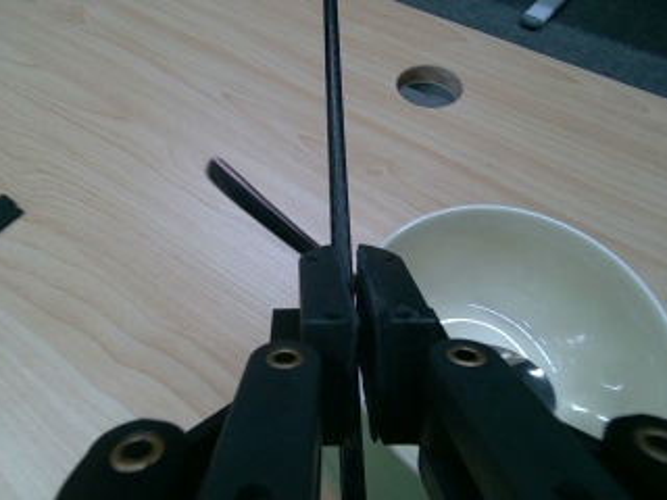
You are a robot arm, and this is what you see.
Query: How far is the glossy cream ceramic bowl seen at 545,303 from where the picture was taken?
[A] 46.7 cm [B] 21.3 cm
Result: B
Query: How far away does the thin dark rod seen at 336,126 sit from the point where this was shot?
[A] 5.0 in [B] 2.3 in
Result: A
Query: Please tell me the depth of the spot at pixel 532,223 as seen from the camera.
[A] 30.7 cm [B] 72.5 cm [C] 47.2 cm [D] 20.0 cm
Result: D
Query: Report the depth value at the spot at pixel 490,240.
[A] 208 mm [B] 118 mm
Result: A
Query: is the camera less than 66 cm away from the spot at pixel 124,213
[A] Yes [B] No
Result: A
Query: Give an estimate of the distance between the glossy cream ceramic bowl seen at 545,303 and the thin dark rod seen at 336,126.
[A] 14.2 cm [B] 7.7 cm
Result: A
